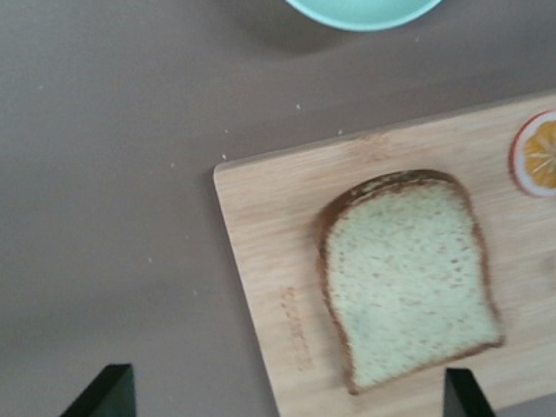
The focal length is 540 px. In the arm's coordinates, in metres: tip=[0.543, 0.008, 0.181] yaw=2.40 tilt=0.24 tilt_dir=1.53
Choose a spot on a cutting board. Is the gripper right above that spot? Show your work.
Cutting board: pixel (272, 195)
Where the gripper would land: (263, 203)
Offset right in the picture ≈ 0.005 m
Offset up in the picture ≈ 0.005 m
Picture right, in the arm's axes = (cos(yaw), sin(yaw)) = (cos(2.40), sin(2.40)) = (-0.737, 0.675)
Picture up, in the arm's axes = (-sin(yaw), cos(yaw)) = (-0.675, -0.737)
Move = offset right × picture right + offset up × picture up = 0.005 × (-0.737, 0.675) + 0.005 × (-0.675, -0.737) = (-0.007, 0.000) m
Goal = tip + move = (0.543, 0.008) + (-0.007, 0.000) = (0.536, 0.008) m
Length of the move = √((-0.007)² + 0.000²) = 0.007 m
Lined up (within 0.02 m)? 0.007 < 0.02, so yes
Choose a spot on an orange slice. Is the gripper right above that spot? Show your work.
Orange slice: pixel (553, 147)
Where the gripper would land: (263, 203)
Offset right in the picture ≈ 0.187 m
Offset up in the picture ≈ 0.027 m
Picture right, in the arm's axes = (cos(yaw), sin(yaw)) = (cos(2.40), sin(2.40)) = (-0.737, 0.675)
Picture up, in the arm's axes = (-sin(yaw), cos(yaw)) = (-0.675, -0.737)
Move = offset right × picture right + offset up × picture up = 0.187 × (-0.737, 0.675) + 0.027 × (-0.675, -0.737) = (-0.156, 0.106) m
Goal = tip + move = (0.543, 0.008) + (-0.156, 0.106) = (0.387, 0.114) m
Length of the move = √((-0.156)² + 0.106²) = 0.189 m
Lined up (within 0.02 m)? 0.189 ≥ 0.02, so no
